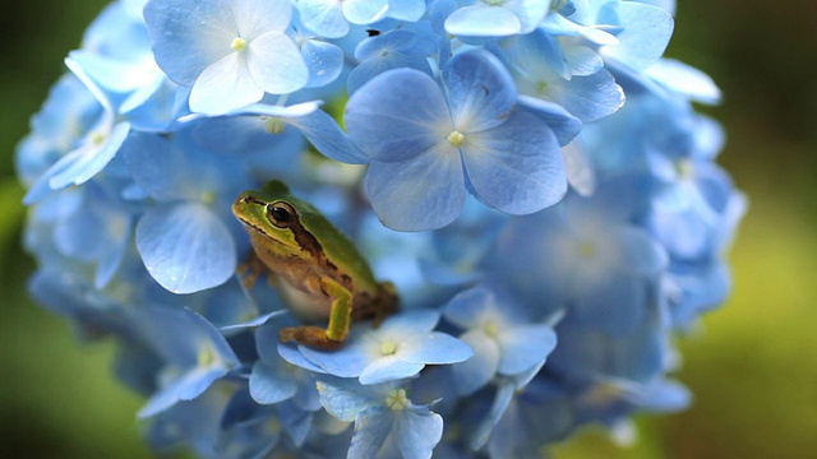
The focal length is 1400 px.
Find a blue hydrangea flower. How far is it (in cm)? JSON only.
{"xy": [451, 144], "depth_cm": 18.6}
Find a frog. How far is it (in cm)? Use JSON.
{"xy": [310, 267], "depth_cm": 20.1}
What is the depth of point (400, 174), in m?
0.187
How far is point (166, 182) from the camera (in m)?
0.203
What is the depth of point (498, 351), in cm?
20.6
